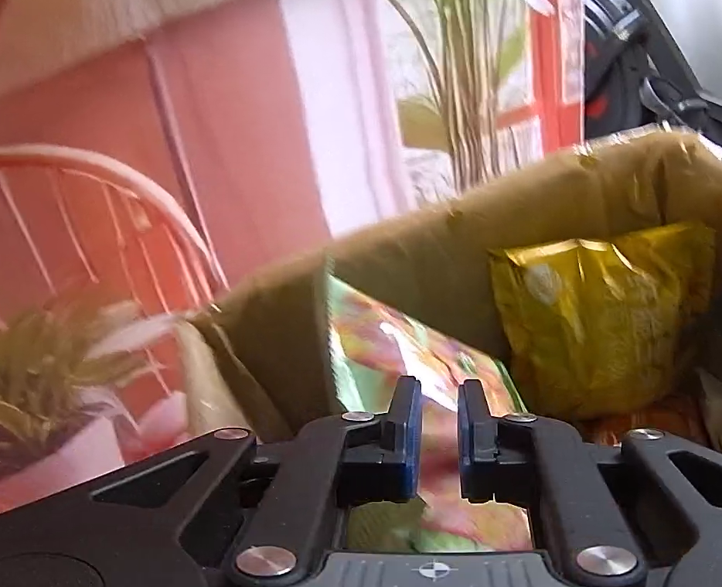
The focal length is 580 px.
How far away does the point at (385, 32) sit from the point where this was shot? about 0.45 m
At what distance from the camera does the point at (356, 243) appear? about 0.27 m
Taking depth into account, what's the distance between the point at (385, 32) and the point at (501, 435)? about 0.43 m
